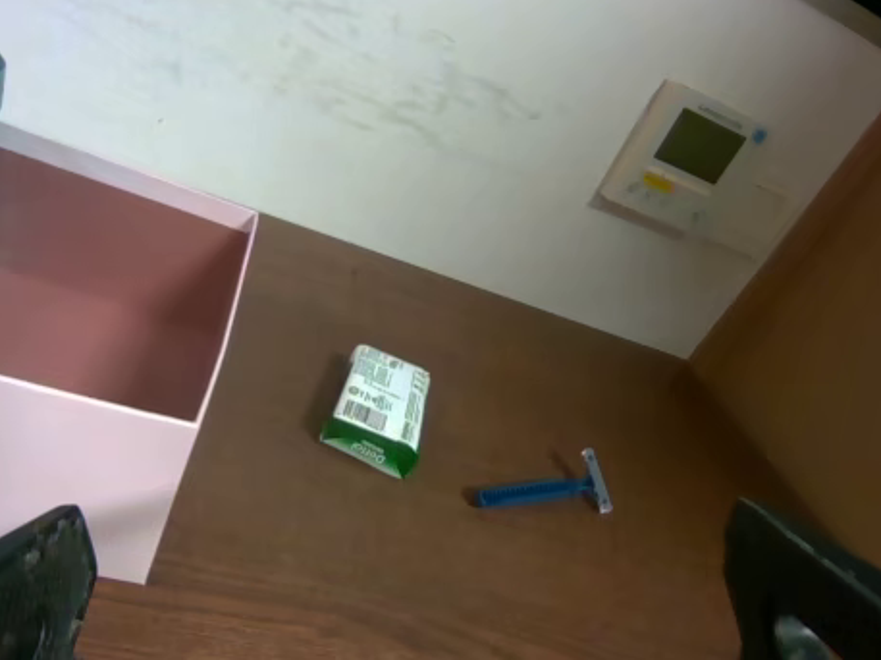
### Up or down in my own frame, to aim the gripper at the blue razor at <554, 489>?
down

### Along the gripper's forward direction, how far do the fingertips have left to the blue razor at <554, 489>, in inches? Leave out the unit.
10.2

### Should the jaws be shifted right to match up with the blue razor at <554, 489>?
Yes.

